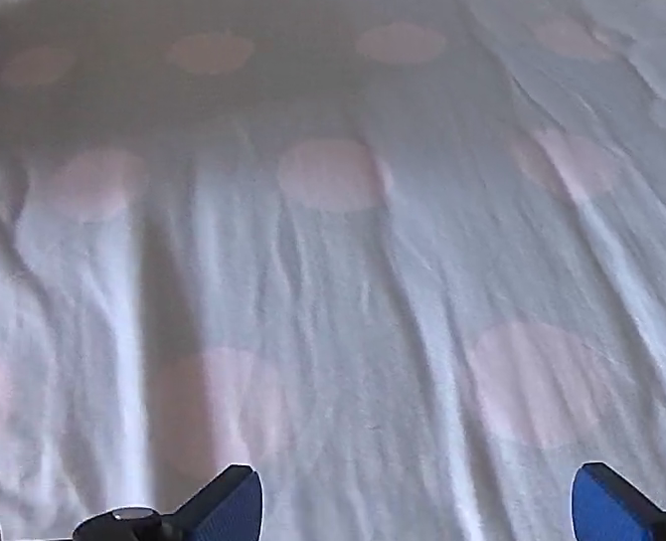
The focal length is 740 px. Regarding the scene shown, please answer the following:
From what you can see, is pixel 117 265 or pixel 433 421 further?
pixel 117 265

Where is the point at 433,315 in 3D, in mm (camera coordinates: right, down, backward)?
(50, 22, -366)

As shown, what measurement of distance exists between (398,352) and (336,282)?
0.056 metres

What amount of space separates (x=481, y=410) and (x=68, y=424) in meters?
0.193

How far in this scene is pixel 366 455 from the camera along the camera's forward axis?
310 mm

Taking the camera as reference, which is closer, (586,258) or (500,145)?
(586,258)

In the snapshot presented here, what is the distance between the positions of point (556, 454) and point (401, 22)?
0.428 m

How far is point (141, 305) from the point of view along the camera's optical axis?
37.7 cm

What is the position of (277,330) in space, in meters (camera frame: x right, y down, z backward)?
(-0.027, 0.029, -0.362)

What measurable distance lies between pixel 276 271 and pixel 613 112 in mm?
288

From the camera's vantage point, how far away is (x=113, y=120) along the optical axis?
1.671 ft

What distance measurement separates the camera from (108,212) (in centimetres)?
43.7

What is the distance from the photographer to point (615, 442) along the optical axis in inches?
12.22

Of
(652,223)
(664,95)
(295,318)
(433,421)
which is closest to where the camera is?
(433,421)

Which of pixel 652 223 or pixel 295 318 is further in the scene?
pixel 652 223

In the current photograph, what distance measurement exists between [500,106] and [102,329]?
0.311 m

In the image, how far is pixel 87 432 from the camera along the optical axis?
1.072 ft

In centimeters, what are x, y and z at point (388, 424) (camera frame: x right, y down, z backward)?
(2.4, 6.8, -32.2)

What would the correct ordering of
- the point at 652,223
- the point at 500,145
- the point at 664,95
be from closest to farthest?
the point at 652,223 → the point at 500,145 → the point at 664,95

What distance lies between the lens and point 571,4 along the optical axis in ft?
2.139

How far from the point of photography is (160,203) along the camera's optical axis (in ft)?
1.439

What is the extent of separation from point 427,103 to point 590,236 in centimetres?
16.3

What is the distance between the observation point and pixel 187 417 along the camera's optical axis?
0.325 metres
